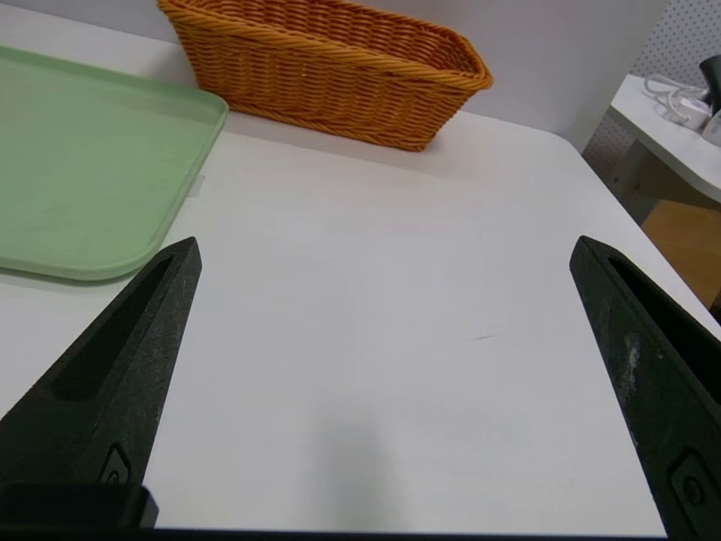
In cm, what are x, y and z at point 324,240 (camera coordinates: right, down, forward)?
(-2.5, -2.0, 32.4)

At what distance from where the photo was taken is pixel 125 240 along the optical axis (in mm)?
274

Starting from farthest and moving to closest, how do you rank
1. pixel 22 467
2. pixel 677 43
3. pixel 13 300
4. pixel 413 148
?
pixel 677 43 → pixel 413 148 → pixel 13 300 → pixel 22 467

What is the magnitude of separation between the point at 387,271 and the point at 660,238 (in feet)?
7.522

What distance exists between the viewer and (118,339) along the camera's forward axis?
8.5cm

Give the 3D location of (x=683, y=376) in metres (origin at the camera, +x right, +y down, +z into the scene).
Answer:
(0.052, 0.017, 0.079)

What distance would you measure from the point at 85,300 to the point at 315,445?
0.442 ft

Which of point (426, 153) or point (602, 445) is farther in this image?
point (426, 153)

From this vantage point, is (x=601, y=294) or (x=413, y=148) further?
(x=413, y=148)

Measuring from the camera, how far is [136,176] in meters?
0.328

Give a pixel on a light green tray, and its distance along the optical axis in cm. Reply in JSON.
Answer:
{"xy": [8, 150], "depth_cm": 31.4}

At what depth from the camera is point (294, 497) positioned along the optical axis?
187 millimetres

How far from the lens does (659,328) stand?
9.3 cm

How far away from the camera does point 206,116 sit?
1.395 feet

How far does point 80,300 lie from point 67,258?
0.033 m

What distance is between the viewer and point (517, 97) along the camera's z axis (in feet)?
2.033

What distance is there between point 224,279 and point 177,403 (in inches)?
3.33

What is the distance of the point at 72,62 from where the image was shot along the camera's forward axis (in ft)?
1.382
